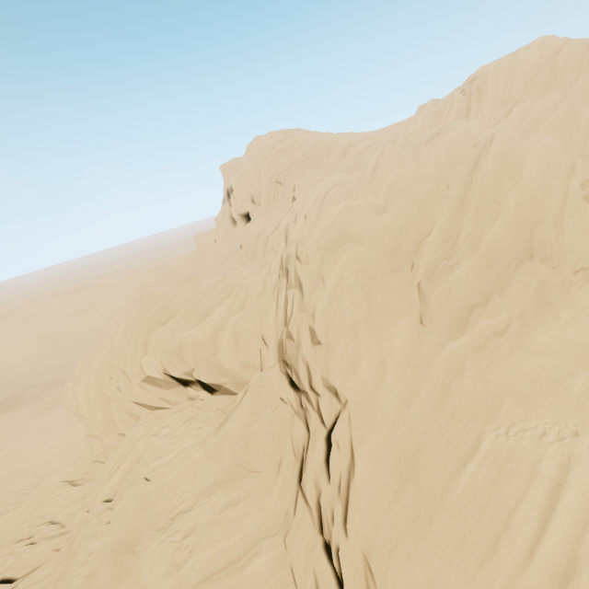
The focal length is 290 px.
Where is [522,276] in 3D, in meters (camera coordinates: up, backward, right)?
(0.63, -10.41, 8.05)

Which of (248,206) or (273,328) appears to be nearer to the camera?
(273,328)

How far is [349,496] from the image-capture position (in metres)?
8.05

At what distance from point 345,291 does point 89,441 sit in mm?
21080

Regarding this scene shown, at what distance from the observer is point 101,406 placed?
1817cm

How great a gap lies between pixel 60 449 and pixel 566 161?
51.1 m

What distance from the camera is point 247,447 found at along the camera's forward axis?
12328 millimetres

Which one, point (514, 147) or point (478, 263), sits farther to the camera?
point (514, 147)

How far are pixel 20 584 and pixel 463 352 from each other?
1828 cm

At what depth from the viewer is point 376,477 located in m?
7.81

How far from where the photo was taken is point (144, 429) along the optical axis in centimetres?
1515

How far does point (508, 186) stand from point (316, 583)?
50.3ft

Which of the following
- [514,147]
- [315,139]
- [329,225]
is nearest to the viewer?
[329,225]

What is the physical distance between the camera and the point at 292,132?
24.9m

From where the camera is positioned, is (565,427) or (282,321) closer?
(565,427)

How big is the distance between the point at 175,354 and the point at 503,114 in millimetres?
19323

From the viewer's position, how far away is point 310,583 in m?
9.17

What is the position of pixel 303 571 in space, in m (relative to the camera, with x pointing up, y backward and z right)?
(-8.94, -9.49, 0.28)

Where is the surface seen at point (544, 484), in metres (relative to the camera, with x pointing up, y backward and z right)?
(-4.30, -6.67, 5.66)

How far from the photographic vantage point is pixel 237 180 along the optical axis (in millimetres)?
22875

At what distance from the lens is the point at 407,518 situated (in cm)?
723

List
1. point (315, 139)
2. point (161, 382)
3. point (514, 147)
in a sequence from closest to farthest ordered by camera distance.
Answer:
point (514, 147), point (161, 382), point (315, 139)

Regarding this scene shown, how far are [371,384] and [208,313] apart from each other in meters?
8.31
